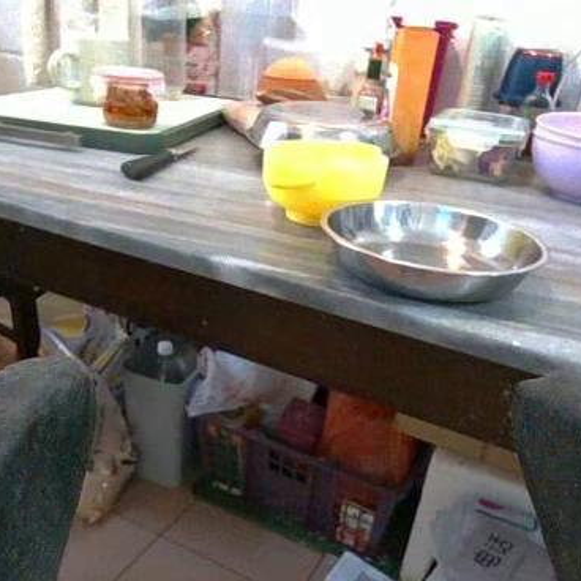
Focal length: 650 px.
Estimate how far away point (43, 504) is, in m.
0.078
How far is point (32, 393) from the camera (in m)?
0.081
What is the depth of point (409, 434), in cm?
101.7
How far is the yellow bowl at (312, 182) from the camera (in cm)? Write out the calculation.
Physical size ≈ 9.9 cm
Edges: (264, 182), (384, 182)
Size in pixels = 384 − 264 = 120 px
Distance from the camera = focal length × physical size / size in pixels = 650 × 9.9 / 120 = 53.6 cm
